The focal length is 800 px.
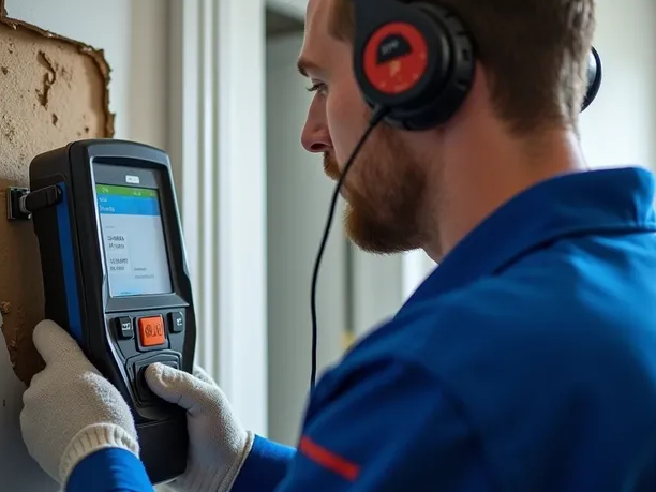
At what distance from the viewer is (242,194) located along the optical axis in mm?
1123

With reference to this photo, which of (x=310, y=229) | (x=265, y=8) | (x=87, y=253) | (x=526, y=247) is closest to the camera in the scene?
(x=526, y=247)

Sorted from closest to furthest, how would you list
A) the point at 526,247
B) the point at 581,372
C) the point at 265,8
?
the point at 581,372, the point at 526,247, the point at 265,8

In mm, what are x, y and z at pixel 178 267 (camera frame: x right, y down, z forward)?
(-163, 23, 871)

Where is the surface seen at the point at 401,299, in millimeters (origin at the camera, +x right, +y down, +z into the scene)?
(146, 107, 1604)

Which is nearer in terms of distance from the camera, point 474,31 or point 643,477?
point 643,477

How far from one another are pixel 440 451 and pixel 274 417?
53.1 inches

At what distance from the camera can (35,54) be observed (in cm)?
84

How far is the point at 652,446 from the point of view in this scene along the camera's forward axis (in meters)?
0.49

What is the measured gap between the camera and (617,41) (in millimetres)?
2554

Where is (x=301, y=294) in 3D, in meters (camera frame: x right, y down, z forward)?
(-0.06, 0.11, 1.79)

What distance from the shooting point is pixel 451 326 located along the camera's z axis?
0.51 meters

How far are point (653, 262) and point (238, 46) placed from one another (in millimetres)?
699

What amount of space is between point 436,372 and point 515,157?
217 millimetres

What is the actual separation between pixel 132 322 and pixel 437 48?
40 cm

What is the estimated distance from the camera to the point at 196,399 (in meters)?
0.82

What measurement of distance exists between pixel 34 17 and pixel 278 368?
1095 millimetres

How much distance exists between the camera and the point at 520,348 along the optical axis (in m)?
0.48

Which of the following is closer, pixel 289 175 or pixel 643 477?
pixel 643 477

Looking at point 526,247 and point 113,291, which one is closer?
point 526,247

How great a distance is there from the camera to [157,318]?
0.82 meters

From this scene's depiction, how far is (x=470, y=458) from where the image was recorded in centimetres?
47

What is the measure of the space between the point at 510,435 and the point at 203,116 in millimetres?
677
